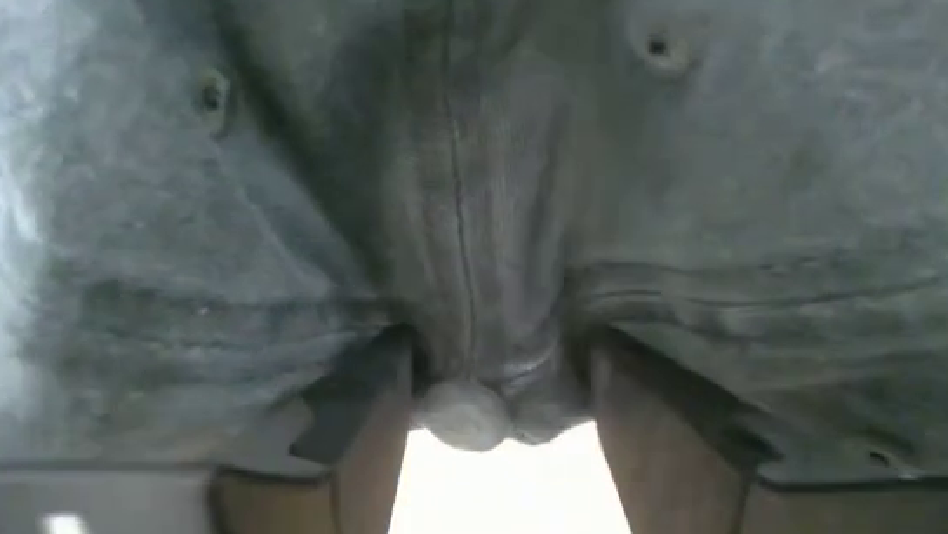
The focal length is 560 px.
Check whether the width of the top button is under 40mm. (yes/no)
Answer: Yes
